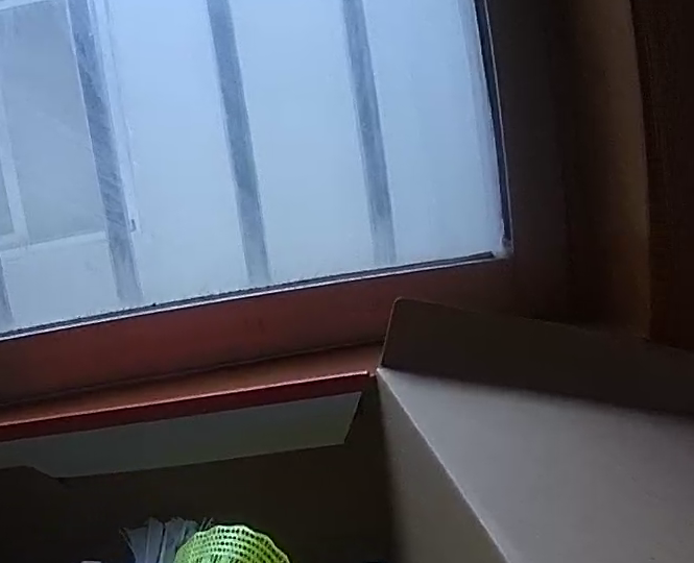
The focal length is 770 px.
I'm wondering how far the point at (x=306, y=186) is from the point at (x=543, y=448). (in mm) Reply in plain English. Taking depth into account, the point at (x=543, y=448) and the point at (x=306, y=186) are 318 mm apart.
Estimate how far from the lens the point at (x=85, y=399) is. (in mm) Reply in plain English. As far as I can tell, the point at (x=85, y=399) is 514 mm from the camera.
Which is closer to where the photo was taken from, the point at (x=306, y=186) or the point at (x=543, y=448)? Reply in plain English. Between the point at (x=543, y=448) and the point at (x=306, y=186), the nearer to the camera turns out to be the point at (x=543, y=448).
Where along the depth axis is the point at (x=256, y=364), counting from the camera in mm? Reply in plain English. The depth of the point at (x=256, y=364) is 550 mm.
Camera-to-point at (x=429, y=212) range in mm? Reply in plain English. The estimated depth of the point at (x=429, y=212) from the camera is 609 mm.
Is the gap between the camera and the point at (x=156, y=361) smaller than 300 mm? no
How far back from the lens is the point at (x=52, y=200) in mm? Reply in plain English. The distance between the lens and the point at (x=52, y=200) is 557 mm.
